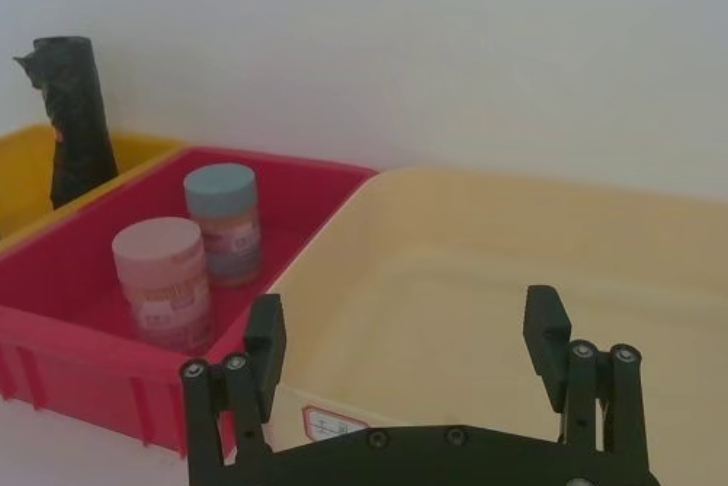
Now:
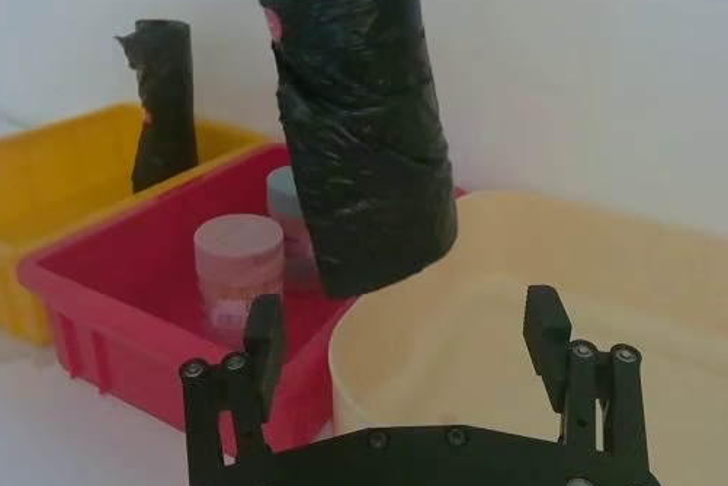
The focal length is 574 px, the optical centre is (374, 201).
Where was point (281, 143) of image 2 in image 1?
[198, 146]
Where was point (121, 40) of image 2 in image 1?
[20, 60]
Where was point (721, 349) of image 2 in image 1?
[621, 290]
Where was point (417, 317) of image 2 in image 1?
[343, 297]
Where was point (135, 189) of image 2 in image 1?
[55, 206]
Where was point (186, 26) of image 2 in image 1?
[87, 41]
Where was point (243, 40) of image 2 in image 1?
[148, 48]
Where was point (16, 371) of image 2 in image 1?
out of view
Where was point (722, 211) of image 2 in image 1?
[609, 165]
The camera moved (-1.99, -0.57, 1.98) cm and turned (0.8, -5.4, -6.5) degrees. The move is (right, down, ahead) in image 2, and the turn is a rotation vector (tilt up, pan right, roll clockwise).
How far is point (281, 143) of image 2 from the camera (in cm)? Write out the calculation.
Match in image 1: (198, 146)
Lens distortion: small
Without the rotation = (198, 146) rotated by (-0.8, 5.4, 6.5) degrees = (262, 139)
Disparity in x = 262 - 281 = -19 px
Pixels from centre = 262 - 374 = -112 px
Depth = (focal length * move right - pixels from centre * move ahead) / disparity = (574 * (-1.99) - (-112) * 1.98) / (-19) = (-1142.26 - (-221.76)) / (-19) = -920.5 / (-19) = 48.4 cm
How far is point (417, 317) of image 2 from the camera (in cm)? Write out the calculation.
Match in image 1: (343, 297)
Lens distortion: small
Without the rotation = (343, 297) rotated by (-0.8, 5.4, 6.5) degrees = (386, 304)
Disparity in x = 386 - 417 = -31 px
Pixels from centre = 386 - 374 = 12 px
Depth = (focal length * move right - pixels from centre * move ahead) / disparity = (574 * (-1.99) - 12 * 1.98) / (-31) = (-1142.26 - 23.76) / (-31) = -1166.02 / (-31) = 37.6 cm
